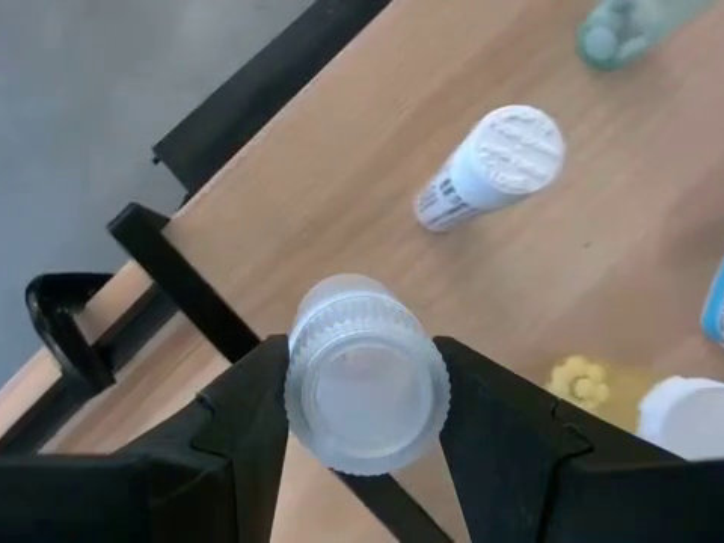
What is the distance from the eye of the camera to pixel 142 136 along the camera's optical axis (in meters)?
1.131

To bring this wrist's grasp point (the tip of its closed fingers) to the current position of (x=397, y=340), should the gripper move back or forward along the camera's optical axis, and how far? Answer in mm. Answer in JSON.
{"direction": "back", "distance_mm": 19}

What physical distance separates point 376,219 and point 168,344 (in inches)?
7.97

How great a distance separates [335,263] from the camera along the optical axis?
166 mm

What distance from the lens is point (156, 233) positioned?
13.3cm

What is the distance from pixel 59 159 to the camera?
1.123 meters

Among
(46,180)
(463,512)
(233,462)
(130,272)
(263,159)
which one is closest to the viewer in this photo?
(233,462)

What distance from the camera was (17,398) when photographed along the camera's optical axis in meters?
0.280

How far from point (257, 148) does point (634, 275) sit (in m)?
0.135

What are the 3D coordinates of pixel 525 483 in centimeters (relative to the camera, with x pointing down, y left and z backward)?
(2.9, -2.2, -6.8)

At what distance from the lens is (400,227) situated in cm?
16.7

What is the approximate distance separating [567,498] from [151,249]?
4.57 inches

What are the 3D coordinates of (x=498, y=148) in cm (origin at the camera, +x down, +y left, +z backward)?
(-2.4, -2.6, -9.6)

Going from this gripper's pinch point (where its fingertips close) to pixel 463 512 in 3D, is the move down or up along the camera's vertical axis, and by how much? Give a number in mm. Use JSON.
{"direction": "down", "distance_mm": 23}

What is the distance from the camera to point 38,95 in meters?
1.123

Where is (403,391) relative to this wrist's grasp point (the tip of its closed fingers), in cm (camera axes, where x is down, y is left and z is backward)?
(0.2, -0.6, 1.8)

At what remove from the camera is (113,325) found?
0.957 ft

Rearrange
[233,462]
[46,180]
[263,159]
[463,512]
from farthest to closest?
1. [46,180]
2. [263,159]
3. [463,512]
4. [233,462]

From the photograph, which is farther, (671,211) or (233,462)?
(671,211)

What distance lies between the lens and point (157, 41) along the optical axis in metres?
1.135

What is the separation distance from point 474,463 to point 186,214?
12.4 centimetres

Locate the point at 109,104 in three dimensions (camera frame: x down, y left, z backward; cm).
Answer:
(-40.2, 60.9, -112.9)

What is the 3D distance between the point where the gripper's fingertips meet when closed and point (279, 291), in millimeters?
64

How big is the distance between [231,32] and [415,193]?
3.815 ft

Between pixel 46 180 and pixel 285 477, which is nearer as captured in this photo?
pixel 285 477

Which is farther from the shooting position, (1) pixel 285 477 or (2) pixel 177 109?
(2) pixel 177 109

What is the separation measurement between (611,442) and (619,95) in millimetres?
147
